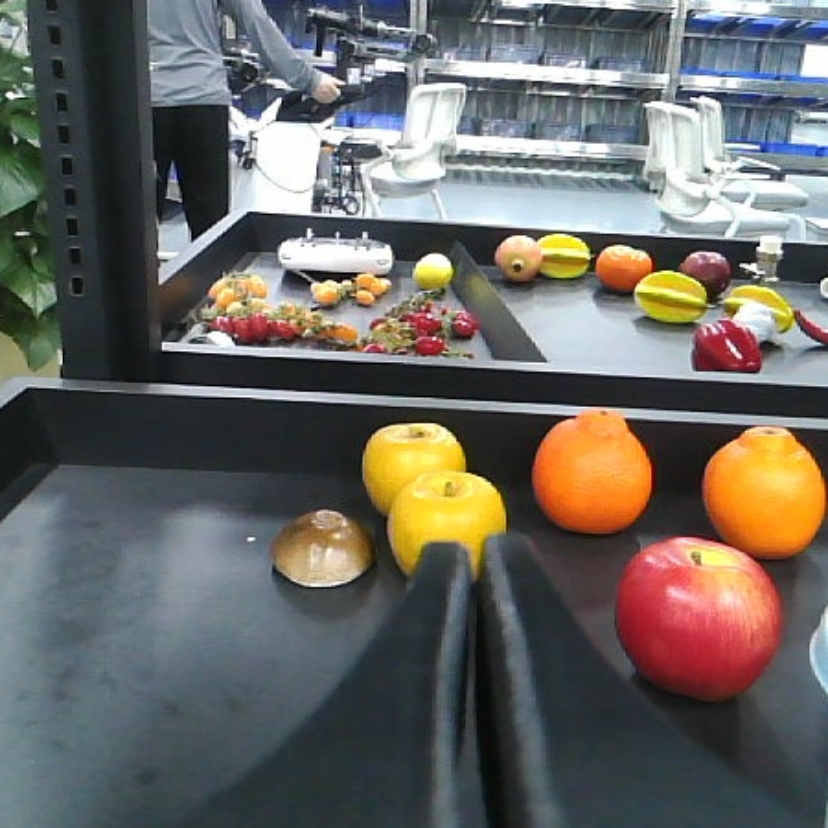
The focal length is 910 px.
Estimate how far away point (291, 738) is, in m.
0.074
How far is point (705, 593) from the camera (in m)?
0.508
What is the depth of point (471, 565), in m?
0.109
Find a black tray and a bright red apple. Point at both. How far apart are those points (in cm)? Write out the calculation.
Black tray: pixel (115, 668), depth ≈ 52.1 cm
Bright red apple: pixel (700, 611), depth ≈ 50.3 cm
Gap in the image plane ≈ 33.0 cm
Depth gap = 52.1 - 50.3 = 1.8 cm
Total distance = √(gap in the image plane² + depth gap²) = √(33.0² + 1.8²) = 33.0 cm
